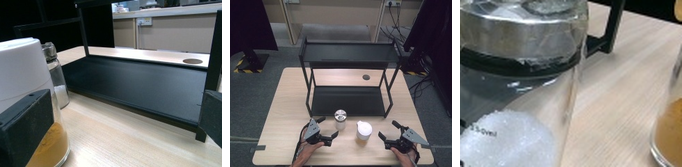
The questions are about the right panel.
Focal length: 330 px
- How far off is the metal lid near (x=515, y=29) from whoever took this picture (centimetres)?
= 10.8
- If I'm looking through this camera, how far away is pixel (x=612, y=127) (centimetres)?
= 25.1
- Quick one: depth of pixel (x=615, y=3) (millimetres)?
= 366
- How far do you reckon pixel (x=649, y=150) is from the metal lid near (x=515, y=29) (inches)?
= 6.1
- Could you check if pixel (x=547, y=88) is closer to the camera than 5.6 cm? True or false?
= False.
